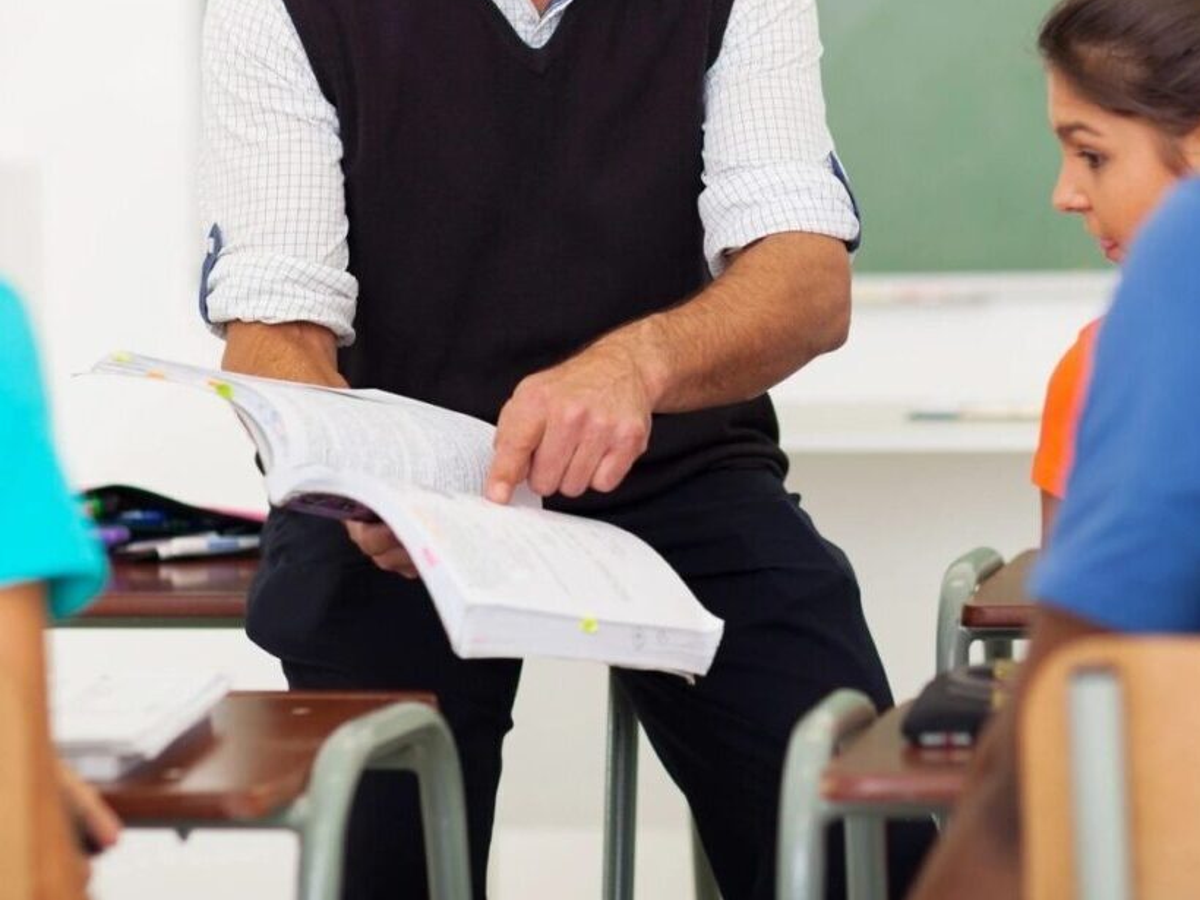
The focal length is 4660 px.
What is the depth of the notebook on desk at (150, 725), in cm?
283.0
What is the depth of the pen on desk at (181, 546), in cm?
364.0
